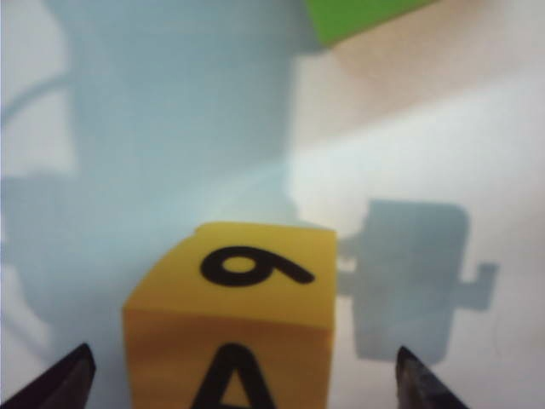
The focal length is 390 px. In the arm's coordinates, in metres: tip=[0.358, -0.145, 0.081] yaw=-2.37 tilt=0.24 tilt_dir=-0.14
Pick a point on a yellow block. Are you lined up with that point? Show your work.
Yellow block: pixel (231, 316)
Spot straight below the gripper: (242, 360)
Gap right in the image ≈ -0.001 m
Gap up in the image ≈ 0.016 m
Image right, in the arm's axes = (cos(yaw), sin(yaw)) = (cos(-2.37), sin(-2.37)) = (-0.717, -0.697)
Image up, in the arm's axes = (-sin(yaw), cos(yaw)) = (0.697, -0.717)
Move = gap right × image right + gap up × image up = -0.001 × (-0.717, -0.697) + 0.016 × (0.697, -0.717) = (0.012, -0.011) m
New position = tip + move = (0.358, -0.145) + (0.012, -0.011) = (0.370, -0.156) m
Length of the move = √(0.012² + (-0.011)²) = 0.016 m
Lined up (within 0.02 m)? 0.016 < 0.02, so yes
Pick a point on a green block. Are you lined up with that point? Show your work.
Green block: pixel (358, 17)
Spot straight below the gripper: (242, 360)
Gap right in the image ≈ 0.022 m
Gap up in the image ≈ 0.075 m
Image right, in the arm's axes = (cos(yaw), sin(yaw)) = (cos(-2.37), sin(-2.37)) = (-0.717, -0.697)
Image up, in the arm's axes = (-sin(yaw), cos(yaw)) = (0.697, -0.717)
Move = gap right × image right + gap up × image up = 0.022 × (-0.717, -0.697) + 0.075 × (0.697, -0.717) = (0.037, -0.069) m
New position = tip + move = (0.358, -0.145) + (0.037, -0.069) = (0.395, -0.214) m
Length of the move = √(0.037² + (-0.069)²) = 0.078 m
Lined up (within 0.02 m)? 0.078 ≥ 0.02, so no
